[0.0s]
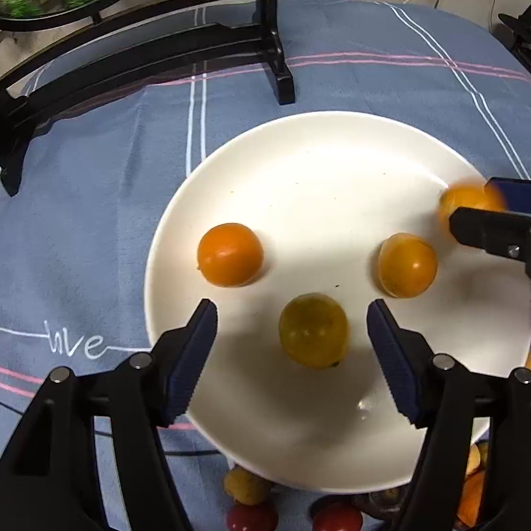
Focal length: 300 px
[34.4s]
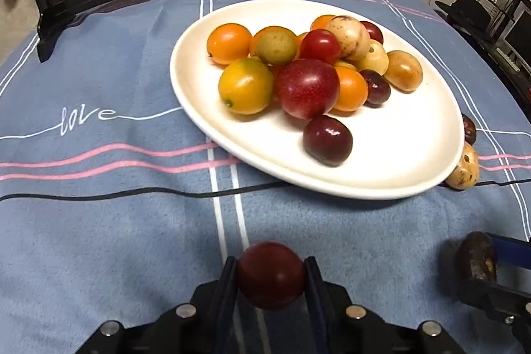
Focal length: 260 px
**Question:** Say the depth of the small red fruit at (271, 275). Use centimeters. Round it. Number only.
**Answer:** 10

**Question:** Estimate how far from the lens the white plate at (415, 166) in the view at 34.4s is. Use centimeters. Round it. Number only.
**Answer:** 17

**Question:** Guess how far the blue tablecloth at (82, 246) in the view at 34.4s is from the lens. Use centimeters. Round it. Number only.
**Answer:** 13

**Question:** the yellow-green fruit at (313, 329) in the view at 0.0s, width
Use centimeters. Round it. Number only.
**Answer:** 4

